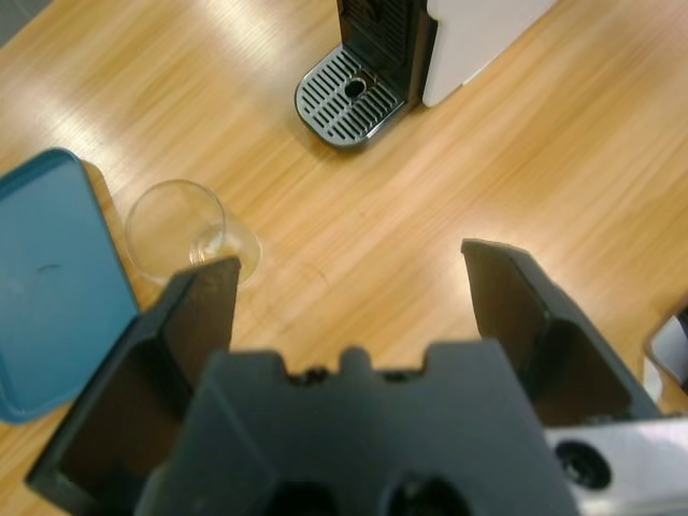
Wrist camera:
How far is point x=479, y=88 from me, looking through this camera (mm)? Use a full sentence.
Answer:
The estimated depth of point x=479, y=88 from the camera is 294 mm.
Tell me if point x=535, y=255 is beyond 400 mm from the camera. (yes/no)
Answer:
no
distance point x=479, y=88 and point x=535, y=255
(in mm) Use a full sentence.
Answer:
The 3D distance between point x=479, y=88 and point x=535, y=255 comes to 161 mm.
